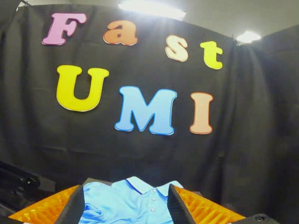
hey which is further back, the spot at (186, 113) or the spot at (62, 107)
The spot at (186, 113)
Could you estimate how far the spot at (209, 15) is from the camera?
94.7 inches
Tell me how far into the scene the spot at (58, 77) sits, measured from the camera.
37.2 inches
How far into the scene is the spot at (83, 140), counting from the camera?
37.7 inches
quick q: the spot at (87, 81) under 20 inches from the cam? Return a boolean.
False
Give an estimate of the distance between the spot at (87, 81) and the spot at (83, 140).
16.0 inches
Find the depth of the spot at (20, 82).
32.5 inches
